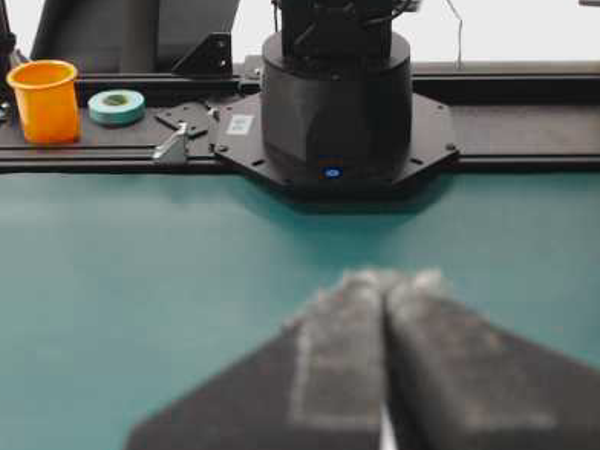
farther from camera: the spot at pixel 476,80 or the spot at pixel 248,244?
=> the spot at pixel 476,80
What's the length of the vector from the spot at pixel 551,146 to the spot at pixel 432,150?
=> 12.0 cm
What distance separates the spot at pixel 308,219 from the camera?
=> 75.2 cm
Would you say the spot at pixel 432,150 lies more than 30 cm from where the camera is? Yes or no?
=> yes
